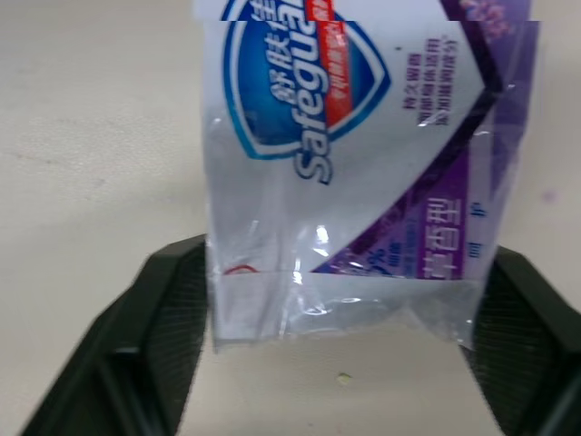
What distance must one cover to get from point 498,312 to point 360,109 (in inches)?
1.96

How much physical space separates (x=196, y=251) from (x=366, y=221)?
0.039m

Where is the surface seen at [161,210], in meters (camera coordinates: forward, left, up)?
(0.110, 0.041, 0.003)

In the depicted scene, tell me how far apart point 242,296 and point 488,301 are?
52mm

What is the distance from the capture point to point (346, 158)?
0.232 ft

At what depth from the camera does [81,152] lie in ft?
0.354

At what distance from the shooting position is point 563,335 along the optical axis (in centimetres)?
6.0

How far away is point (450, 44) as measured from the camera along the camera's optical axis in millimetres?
67

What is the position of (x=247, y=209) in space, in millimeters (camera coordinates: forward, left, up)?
(72, 9, 2)

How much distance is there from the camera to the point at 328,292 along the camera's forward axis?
0.073m

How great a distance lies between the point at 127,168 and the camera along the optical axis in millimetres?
108

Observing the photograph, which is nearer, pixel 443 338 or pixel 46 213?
pixel 443 338

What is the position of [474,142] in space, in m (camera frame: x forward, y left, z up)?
(0.068, -0.035, 0.015)

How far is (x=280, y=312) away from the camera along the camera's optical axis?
74mm

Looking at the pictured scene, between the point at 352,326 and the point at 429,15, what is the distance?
6.4 centimetres

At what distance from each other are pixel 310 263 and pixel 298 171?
19 millimetres

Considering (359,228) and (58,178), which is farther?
(58,178)

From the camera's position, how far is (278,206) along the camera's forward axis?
0.072 metres

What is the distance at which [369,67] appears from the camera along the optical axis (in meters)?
0.069
